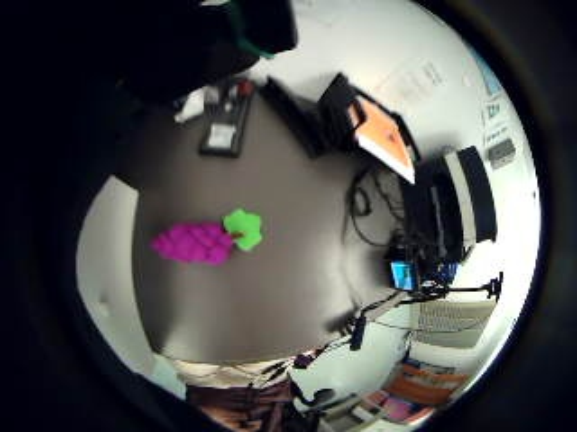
Operator: Is it the case that the point at (260, 312) is closer to the camera than the point at (363, 170)?
Robot: Yes
Operator: Distance of the point at (312, 263) from the lens?
Robot: 26.3 centimetres.
Operator: Give the depth of the point at (379, 148) relative to the camera.
Robot: I'd estimate 30.9 centimetres.
Operator: Checking: how far is the point at (285, 137) from my camera right now?
Robot: I'd say 31.9 centimetres.
Operator: How far away does the point at (293, 314) sit from the point where this was shot?
Robot: That's 22.2 centimetres.
